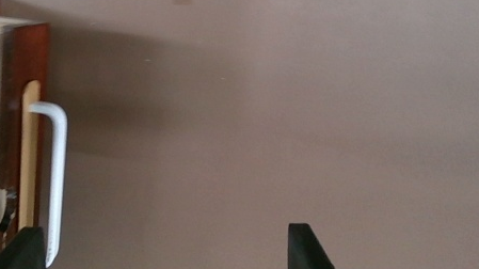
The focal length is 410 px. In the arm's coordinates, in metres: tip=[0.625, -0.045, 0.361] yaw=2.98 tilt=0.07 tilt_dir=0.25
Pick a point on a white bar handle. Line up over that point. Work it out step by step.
White bar handle: at (49, 110)
Going straight down, the gripper lands at: (201, 65)
Offset right in the image ≈ -0.133 m
Offset up in the image ≈ -0.017 m
Image right, in the arm's axes = (cos(yaw), sin(yaw)) = (cos(2.98), sin(2.98)) = (-0.987, 0.161)
Image up, in the arm's axes = (-sin(yaw), cos(yaw)) = (-0.161, -0.987)
Move = offset right × image right + offset up × image up = -0.133 × (-0.987, 0.161) + (-0.017) × (-0.161, -0.987) = (0.134, -0.005) m
New position = tip + move = (0.625, -0.045) + (0.134, -0.005) = (0.759, -0.050) m
Distance to move = √(0.134² + (-0.005)²) = 0.134 m
Already lined up (within 0.02 m)? 0.134 ≥ 0.02, so no
